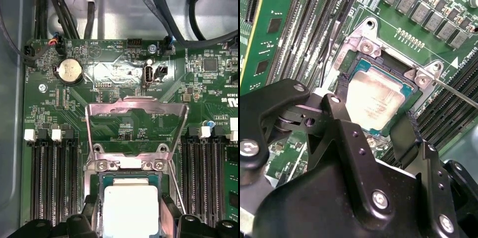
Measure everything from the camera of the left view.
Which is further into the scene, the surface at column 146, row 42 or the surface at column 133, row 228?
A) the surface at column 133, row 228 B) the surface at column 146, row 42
B
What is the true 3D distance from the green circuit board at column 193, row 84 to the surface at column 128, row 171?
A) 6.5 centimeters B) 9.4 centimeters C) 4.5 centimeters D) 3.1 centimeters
B
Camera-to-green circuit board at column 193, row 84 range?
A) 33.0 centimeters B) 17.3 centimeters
B
